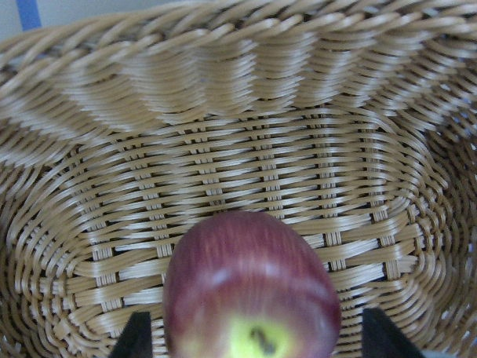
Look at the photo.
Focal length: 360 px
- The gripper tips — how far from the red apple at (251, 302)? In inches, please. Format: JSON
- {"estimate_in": 1.2}
